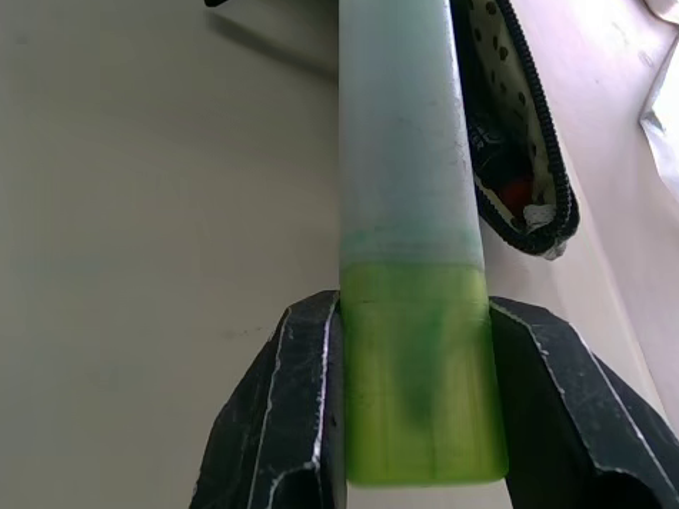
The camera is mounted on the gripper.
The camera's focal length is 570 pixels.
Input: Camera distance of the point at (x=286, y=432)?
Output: 6.1 centimeters
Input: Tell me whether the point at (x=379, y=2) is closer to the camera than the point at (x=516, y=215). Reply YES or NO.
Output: YES
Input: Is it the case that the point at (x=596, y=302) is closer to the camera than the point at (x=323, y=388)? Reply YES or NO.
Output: NO
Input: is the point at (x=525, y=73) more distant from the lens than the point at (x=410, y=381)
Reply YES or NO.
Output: YES
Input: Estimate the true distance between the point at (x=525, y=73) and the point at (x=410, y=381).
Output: 14.0 centimeters
